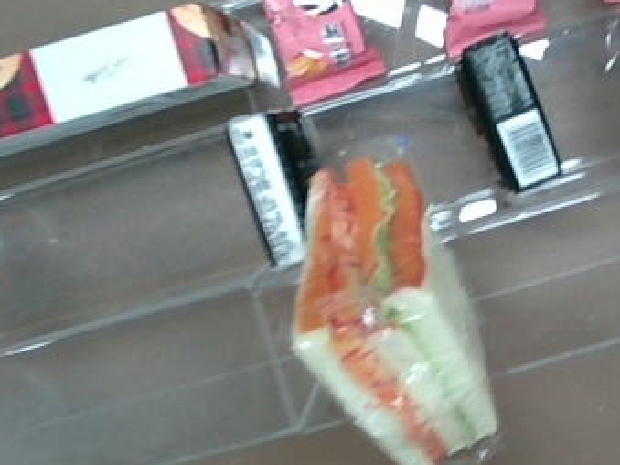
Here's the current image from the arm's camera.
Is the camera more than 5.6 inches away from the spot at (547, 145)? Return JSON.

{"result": true}

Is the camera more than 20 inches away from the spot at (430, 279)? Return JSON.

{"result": false}

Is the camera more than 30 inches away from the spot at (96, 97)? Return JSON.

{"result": false}

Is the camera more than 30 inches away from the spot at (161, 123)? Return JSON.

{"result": false}

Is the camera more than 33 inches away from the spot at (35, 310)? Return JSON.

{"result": false}

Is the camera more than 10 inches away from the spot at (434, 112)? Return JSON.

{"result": true}

